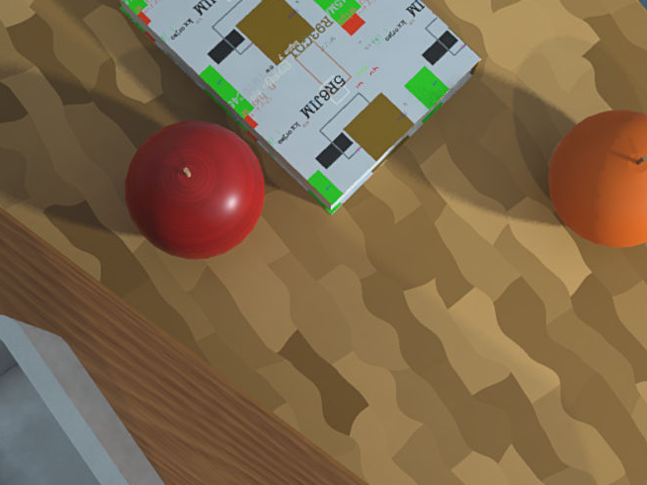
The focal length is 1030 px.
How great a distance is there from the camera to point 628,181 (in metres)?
0.540

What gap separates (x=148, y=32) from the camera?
61.9 cm

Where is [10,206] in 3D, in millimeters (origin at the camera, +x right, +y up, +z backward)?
(-183, 21, -603)

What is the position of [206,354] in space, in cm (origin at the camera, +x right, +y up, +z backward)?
(-6.7, -6.4, -59.0)

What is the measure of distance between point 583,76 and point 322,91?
0.163 metres

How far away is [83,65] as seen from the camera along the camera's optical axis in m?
0.619

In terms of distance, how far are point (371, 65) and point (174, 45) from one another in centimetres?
11.4

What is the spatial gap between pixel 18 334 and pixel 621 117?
13.96 inches

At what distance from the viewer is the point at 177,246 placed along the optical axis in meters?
0.550

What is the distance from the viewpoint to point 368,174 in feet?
1.999

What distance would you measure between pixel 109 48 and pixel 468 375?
11.40 inches

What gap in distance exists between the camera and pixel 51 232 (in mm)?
601

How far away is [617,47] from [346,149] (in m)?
0.186

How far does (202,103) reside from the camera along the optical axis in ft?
2.022

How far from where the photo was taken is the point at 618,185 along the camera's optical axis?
0.540m

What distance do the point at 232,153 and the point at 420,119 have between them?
123mm

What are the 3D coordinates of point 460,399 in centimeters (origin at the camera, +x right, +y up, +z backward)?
(7.9, -9.0, -58.8)

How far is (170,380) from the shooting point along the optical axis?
1.324 feet
